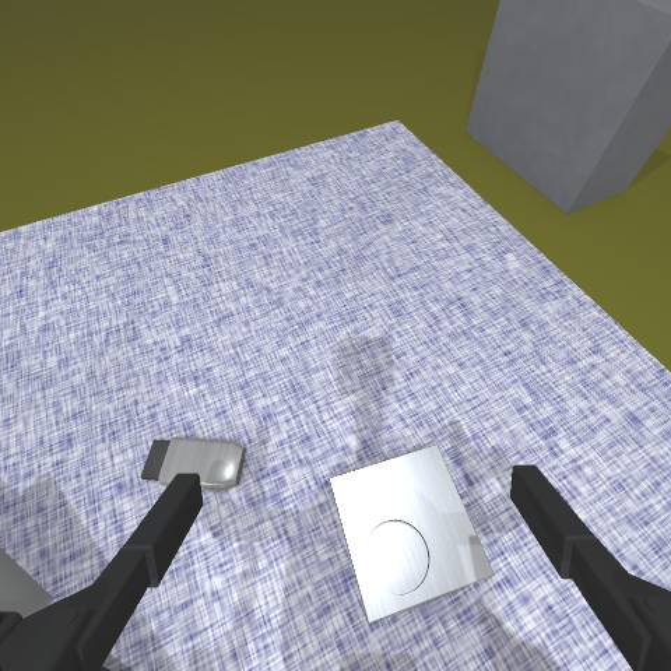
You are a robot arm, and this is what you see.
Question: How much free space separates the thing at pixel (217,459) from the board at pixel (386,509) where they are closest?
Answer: 5.0 cm

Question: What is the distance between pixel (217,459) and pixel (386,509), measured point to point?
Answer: 9.5 cm

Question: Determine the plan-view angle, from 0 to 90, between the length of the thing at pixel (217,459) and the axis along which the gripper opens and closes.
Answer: 5°

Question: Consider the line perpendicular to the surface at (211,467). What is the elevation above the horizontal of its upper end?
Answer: 90°

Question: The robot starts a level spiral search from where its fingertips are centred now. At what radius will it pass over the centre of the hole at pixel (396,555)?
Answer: 2.6 cm

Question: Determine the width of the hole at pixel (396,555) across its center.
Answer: 3.1 cm

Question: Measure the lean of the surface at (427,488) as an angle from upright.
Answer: 90°

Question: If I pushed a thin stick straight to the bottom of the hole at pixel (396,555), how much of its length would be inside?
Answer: 0.4 cm

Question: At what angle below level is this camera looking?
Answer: 57°

